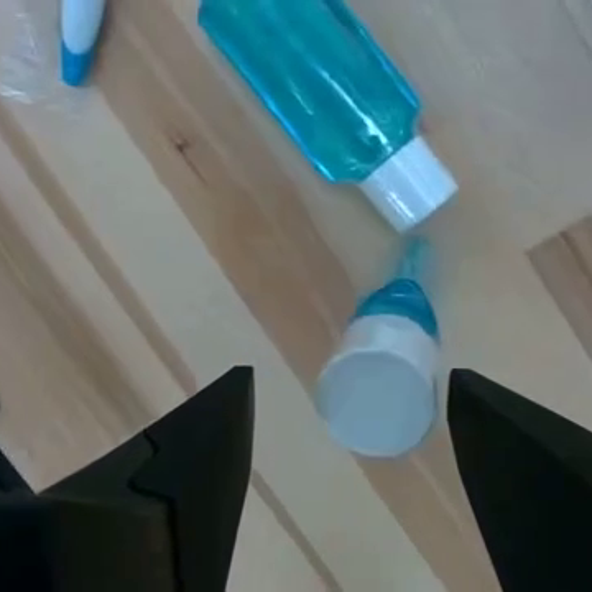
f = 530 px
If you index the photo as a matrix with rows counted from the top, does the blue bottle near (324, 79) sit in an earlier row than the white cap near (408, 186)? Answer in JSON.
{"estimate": "yes"}

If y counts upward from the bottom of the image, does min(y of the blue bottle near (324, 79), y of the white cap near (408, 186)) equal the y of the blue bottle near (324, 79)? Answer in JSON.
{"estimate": "no"}

